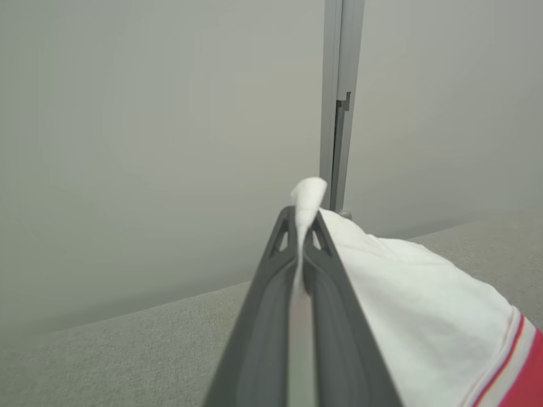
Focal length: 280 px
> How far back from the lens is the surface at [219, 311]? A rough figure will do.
0.28 m, roughly.
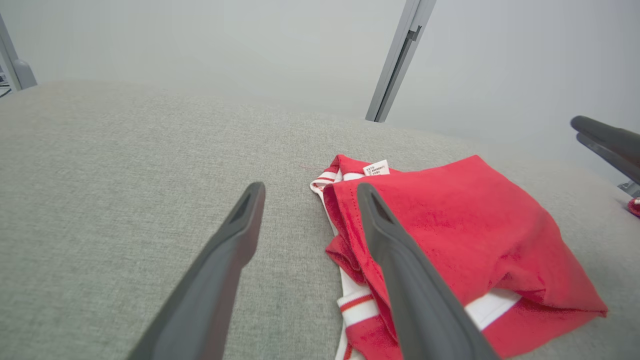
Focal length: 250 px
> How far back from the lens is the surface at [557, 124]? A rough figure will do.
0.75 m, roughly.
